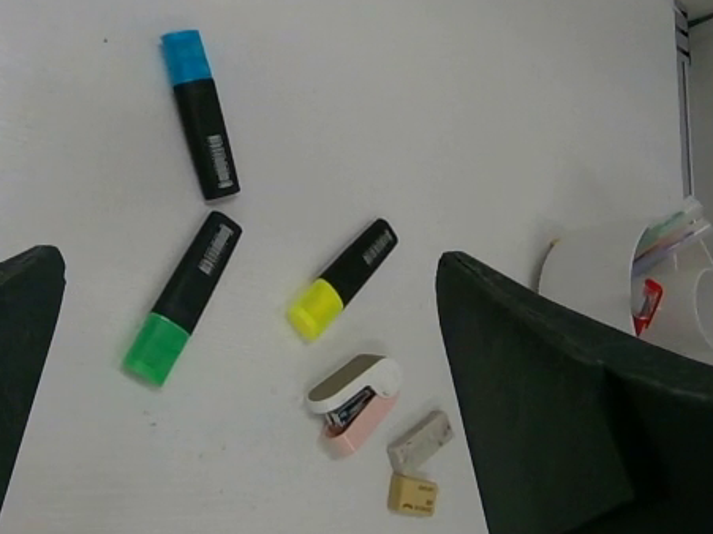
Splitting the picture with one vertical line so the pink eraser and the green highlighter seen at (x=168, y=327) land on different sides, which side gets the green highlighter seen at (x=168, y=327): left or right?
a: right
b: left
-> b
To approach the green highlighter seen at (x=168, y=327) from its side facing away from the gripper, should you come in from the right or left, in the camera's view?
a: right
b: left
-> b
